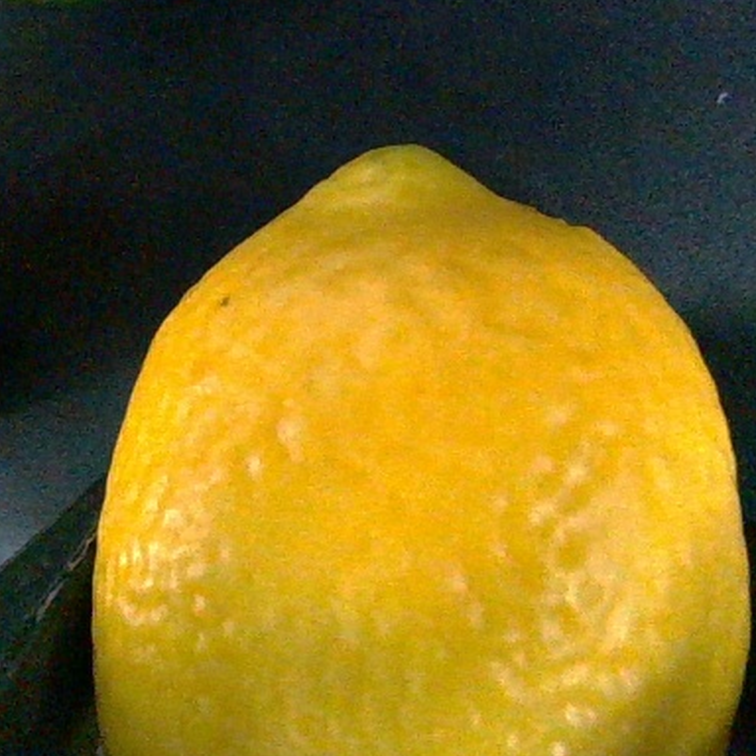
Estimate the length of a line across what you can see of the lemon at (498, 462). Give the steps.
Actual size ≈ 5.7 cm
Endpoints: (113, 462), (735, 462)
Size in pixels = 735 − 113 = 622 px
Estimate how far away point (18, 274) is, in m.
0.14
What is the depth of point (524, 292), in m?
0.07
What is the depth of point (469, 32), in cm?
11.8
